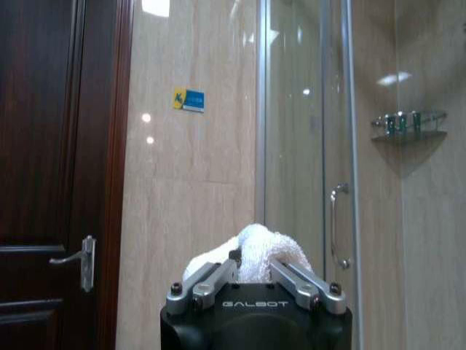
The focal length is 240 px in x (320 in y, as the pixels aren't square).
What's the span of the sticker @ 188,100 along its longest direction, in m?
0.114 m
